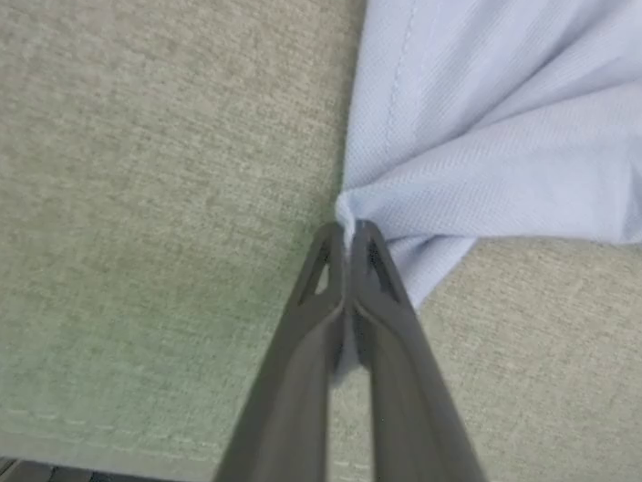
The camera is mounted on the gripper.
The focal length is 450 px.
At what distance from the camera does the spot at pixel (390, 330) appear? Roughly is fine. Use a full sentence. The distance from the camera to the spot at pixel (390, 330) is 7 centimeters.
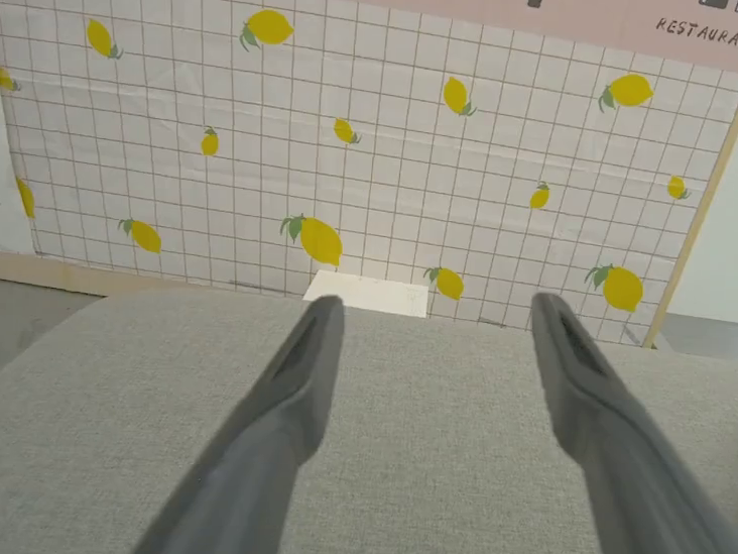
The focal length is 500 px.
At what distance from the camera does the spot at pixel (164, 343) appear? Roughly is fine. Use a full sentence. The distance from the camera to the spot at pixel (164, 343) is 39 centimeters.
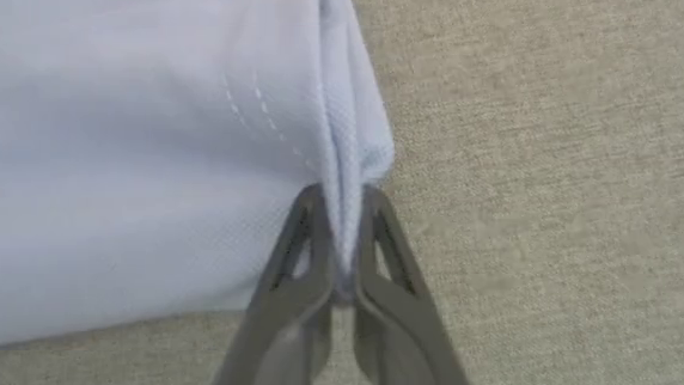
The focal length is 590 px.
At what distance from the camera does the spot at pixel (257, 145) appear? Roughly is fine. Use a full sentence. The distance from the camera to the spot at pixel (257, 145) is 14 centimeters.
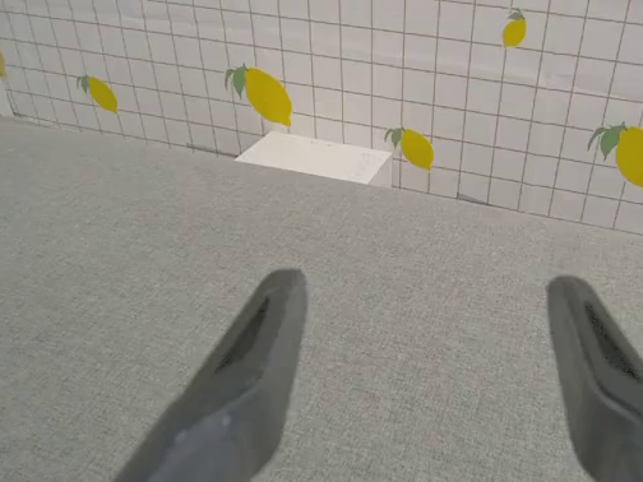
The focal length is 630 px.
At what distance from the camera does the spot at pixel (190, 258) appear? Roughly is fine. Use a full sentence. The distance from the camera to the spot at pixel (190, 258) is 39 centimeters.
